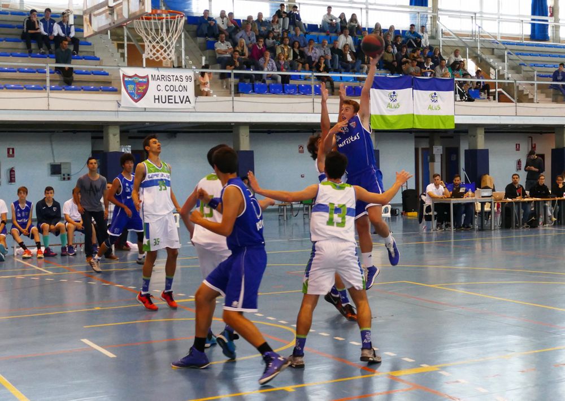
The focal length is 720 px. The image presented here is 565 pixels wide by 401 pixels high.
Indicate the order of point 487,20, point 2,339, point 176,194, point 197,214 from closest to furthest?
point 197,214 → point 2,339 → point 176,194 → point 487,20

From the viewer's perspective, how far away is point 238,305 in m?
5.28

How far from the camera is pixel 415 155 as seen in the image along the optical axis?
29.8 meters

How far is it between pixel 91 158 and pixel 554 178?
19.7 m

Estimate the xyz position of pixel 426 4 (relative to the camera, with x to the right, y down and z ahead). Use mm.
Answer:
(6114, -8324, 30484)

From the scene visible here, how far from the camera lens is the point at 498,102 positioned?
81.9ft

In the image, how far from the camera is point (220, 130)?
25.9 meters

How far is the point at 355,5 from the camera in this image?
27.9 meters

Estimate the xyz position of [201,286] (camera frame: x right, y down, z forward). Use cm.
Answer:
(-64, 68, 565)

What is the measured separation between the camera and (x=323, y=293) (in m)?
5.64

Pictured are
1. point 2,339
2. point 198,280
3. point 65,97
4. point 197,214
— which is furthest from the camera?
point 65,97

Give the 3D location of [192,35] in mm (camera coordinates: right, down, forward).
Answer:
(-3113, -5745, 24922)

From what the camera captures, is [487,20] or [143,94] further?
[487,20]

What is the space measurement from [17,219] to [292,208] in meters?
12.8

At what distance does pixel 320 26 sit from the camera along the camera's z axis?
89.7 feet

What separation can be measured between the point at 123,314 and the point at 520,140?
85.3 ft

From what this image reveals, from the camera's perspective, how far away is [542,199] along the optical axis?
1861cm

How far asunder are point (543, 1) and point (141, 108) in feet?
70.9

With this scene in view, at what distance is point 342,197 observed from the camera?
576 centimetres

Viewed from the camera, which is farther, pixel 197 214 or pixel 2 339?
pixel 2 339

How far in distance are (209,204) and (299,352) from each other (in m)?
1.36

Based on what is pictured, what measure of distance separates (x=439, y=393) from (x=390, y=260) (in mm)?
3461

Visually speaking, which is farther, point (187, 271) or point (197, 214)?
point (187, 271)
